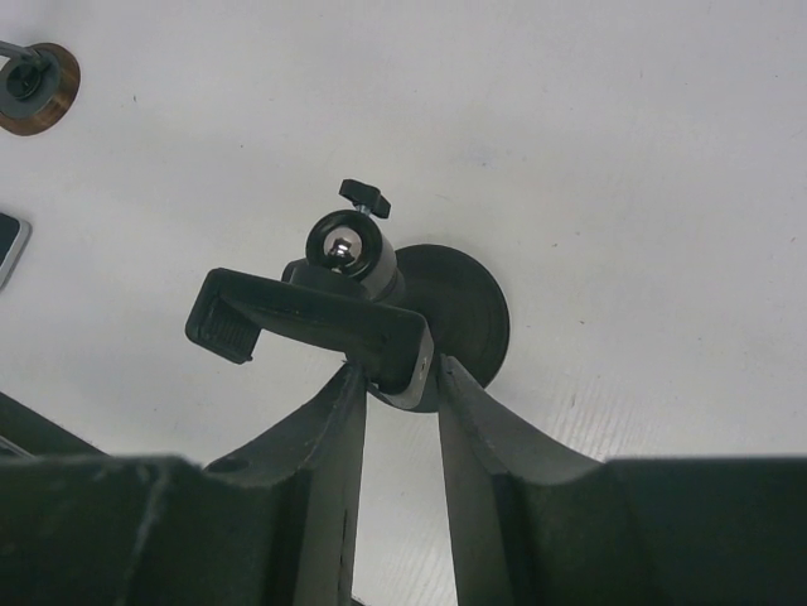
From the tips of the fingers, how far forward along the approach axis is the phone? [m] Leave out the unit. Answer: 0.234
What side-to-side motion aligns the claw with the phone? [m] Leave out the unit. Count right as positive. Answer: -0.332
